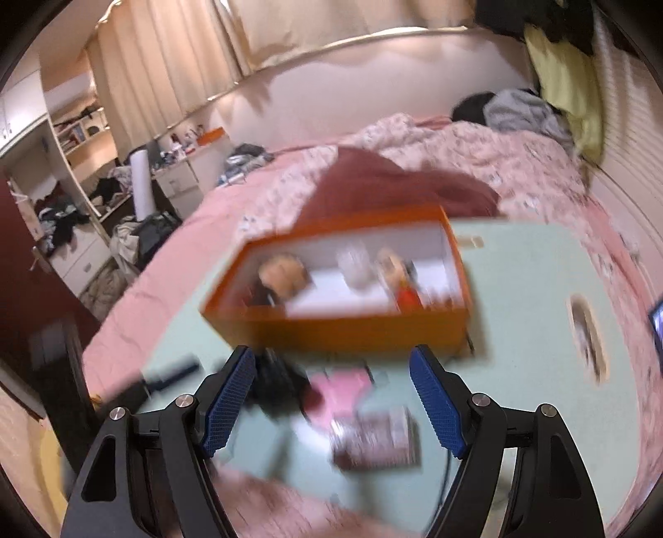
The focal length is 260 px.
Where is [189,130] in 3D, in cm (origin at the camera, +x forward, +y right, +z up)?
(137.1, -99.6, 106.6)

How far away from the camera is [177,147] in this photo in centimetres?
115.2

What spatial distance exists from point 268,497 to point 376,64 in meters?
1.461

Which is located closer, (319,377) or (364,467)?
(364,467)

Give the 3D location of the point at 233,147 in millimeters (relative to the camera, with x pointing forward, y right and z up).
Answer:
(1442, -652, 896)

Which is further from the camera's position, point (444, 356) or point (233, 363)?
point (444, 356)

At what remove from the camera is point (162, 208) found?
4.900ft

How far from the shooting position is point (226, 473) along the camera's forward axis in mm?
146

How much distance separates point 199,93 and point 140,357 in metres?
1.517

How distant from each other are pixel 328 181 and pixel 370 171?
7.8cm

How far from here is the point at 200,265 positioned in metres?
0.765

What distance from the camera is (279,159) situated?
1.342 meters

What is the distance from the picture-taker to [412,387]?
0.180m

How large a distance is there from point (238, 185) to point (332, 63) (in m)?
0.841

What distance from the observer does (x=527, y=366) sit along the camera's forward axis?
15.3cm

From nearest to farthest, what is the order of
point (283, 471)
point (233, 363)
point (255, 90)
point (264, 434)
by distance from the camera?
point (233, 363) < point (283, 471) < point (264, 434) < point (255, 90)

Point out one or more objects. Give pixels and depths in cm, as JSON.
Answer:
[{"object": "small brown packet", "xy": [376, 439], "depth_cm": 14.2}]

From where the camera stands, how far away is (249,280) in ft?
0.981
